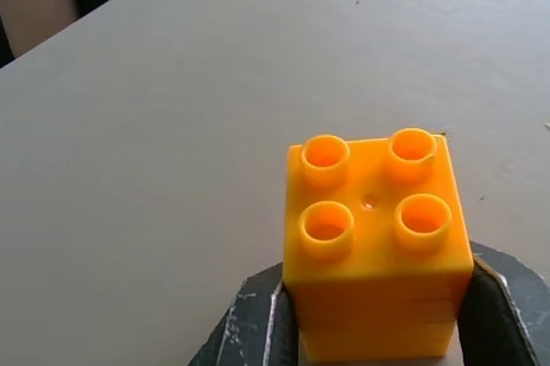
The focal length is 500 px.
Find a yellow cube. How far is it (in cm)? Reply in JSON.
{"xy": [371, 245], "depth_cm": 8.5}
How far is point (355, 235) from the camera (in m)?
0.086
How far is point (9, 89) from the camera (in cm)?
19.2
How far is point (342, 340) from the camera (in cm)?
10.4
